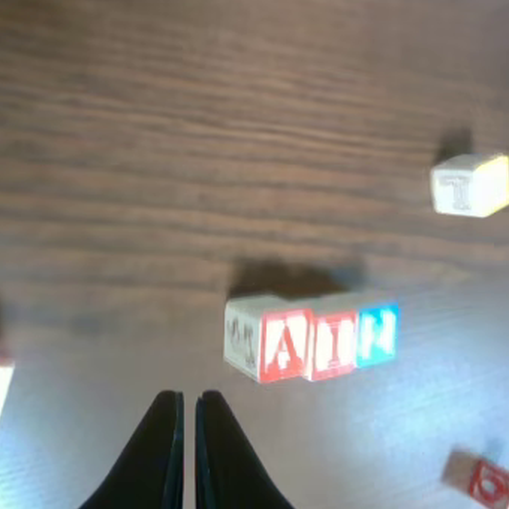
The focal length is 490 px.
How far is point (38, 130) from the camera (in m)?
0.188
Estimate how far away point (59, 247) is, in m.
0.199
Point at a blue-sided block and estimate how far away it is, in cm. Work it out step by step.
Position in the image: (378, 337)
Endpoints: (378, 307), (378, 363)
Size in the image = 363 - 307 = 56 px
Real size ≈ 3.1 cm
Distance = focal length × real size / size in the image = 490 × 3.1 / 56 = 27.1 cm
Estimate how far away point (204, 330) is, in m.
0.238
